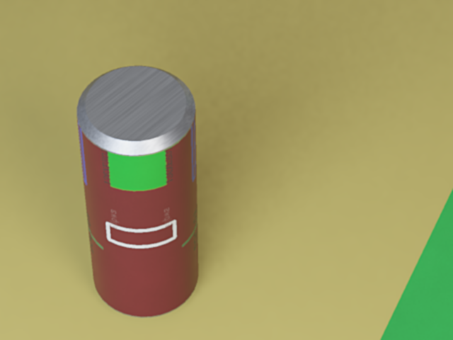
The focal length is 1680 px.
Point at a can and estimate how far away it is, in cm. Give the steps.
Position in the image: (140, 188)
Endpoints: (84, 192), (196, 190)
Span in pixels = sqrt((196 - 84)^2 + (192 - 190)^2) = 112 px
Physical span: about 5.2 cm
Depth = focal length * physical span / span in pixels = 1680 * 5.2 / 112 = 78.0 cm
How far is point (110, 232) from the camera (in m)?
0.781
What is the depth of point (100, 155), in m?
0.739
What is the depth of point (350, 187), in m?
0.886
